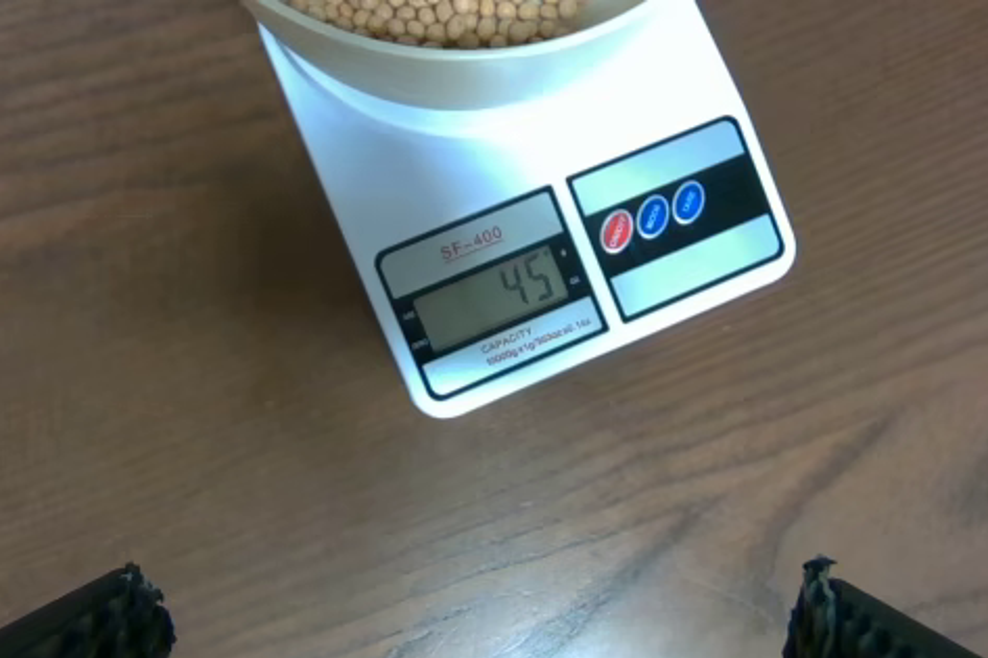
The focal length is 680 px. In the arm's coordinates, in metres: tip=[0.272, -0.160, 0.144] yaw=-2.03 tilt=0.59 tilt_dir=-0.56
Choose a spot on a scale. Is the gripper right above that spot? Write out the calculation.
Scale: pixel (562, 218)
Spot straight below the gripper: (447, 525)
Gap right in the picture ~ 0.038 m
Gap up in the picture ~ 0.108 m
Picture right, in the arm's axes = (cos(yaw), sin(yaw)) = (cos(-2.03), sin(-2.03)) = (-0.443, -0.896)
Picture up, in the arm's axes = (-sin(yaw), cos(yaw)) = (0.896, -0.443)
Move = gap right * picture right + gap up * picture up = 0.038 * (-0.443, -0.896) + 0.108 * (0.896, -0.443) = (0.080, -0.082) m
New position = tip + move = (0.272, -0.160) + (0.080, -0.082) = (0.352, -0.242) m
Distance to move = sqrt(0.080**2 + (-0.082)**2) = 0.115 m
Lined up (within 0.02 m)? 0.115 >= 0.02, so no
